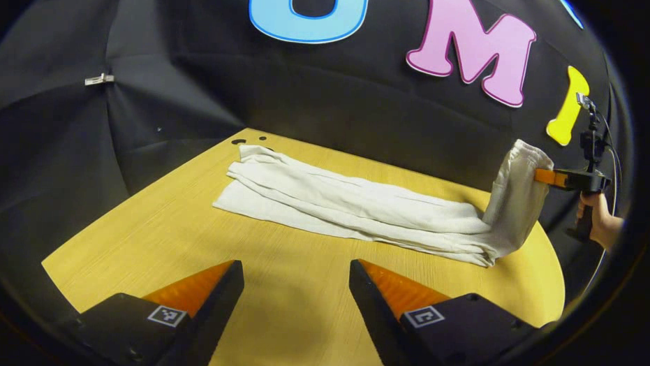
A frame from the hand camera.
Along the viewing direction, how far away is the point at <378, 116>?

Roughly 21.7 in.

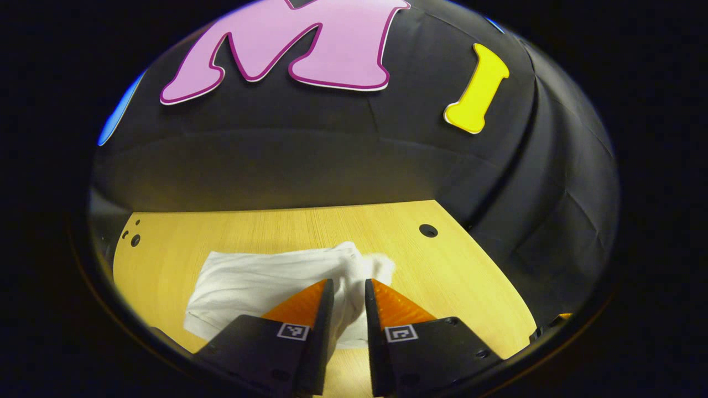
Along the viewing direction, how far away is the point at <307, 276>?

Roughly 10.7 in.

